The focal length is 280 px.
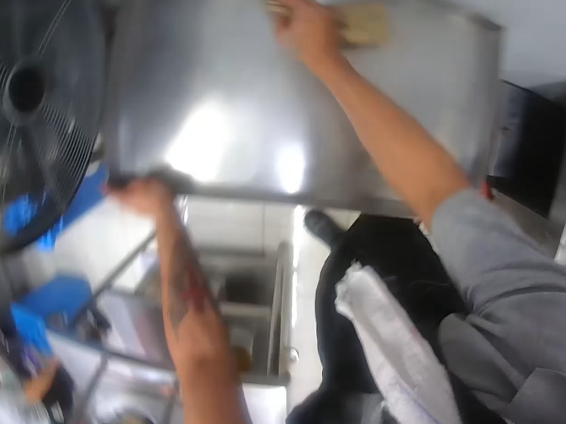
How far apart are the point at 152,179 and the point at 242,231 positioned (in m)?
0.90

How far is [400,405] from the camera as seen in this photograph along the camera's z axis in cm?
14.9

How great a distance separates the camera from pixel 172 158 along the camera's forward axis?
20.18 inches

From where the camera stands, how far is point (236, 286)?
1.28 metres

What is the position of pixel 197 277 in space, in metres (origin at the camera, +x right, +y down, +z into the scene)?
(-0.126, 0.094, 0.388)

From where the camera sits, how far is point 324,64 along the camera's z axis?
36.1cm

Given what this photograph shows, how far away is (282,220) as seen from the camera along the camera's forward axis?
4.532 ft

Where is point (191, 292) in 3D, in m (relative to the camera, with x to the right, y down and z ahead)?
(-0.129, 0.109, 0.364)

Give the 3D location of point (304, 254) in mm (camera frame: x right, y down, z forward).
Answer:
(269, 537, 3537)

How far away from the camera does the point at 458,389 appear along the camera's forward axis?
0.439 ft

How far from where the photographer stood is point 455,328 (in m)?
0.20

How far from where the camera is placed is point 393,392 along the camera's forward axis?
0.16m

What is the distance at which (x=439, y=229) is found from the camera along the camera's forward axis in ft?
0.89
